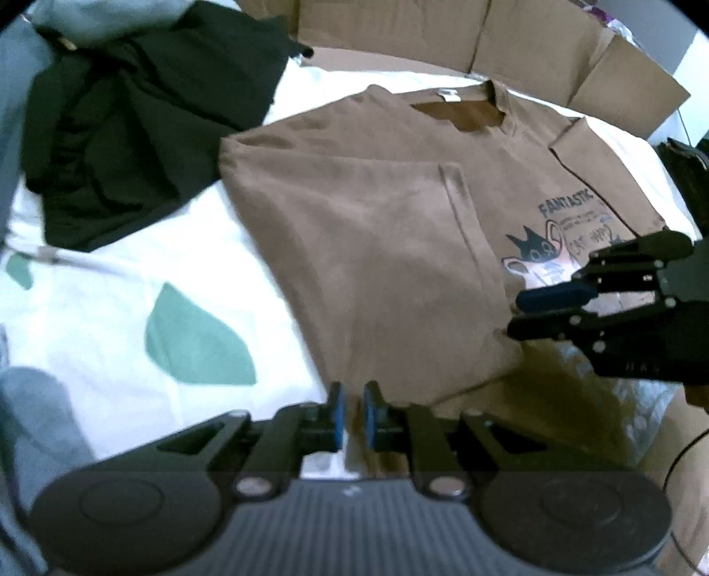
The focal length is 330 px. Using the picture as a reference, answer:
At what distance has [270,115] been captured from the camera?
0.257 m

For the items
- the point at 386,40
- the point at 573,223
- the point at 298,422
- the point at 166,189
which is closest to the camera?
the point at 298,422

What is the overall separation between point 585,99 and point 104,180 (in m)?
0.691

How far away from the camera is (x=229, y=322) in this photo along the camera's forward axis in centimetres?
18.5

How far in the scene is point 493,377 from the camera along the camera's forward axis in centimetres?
18.5

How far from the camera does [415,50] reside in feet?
1.331

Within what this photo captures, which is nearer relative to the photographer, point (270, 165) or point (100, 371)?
point (100, 371)

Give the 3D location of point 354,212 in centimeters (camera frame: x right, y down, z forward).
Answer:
(0.1, -6.0, 22.0)

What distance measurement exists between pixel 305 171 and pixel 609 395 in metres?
0.277

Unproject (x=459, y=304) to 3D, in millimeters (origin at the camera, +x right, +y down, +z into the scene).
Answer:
(65, 2, 198)

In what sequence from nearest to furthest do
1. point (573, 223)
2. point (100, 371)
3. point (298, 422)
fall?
point (298, 422), point (100, 371), point (573, 223)

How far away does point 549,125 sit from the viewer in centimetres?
33.7

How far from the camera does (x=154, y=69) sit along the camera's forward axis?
18.1 centimetres

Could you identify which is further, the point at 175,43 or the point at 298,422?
the point at 175,43

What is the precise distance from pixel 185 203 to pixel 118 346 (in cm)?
10.8

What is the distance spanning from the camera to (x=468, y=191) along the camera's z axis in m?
0.247

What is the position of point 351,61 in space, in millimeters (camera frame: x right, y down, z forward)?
(-3, -349, 390)

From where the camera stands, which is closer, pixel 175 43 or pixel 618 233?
pixel 175 43

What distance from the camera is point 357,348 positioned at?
178 millimetres

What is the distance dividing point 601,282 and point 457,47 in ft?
1.455

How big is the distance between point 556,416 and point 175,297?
0.252m

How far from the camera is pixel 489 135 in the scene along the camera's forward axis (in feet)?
0.963

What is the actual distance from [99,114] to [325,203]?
216 mm
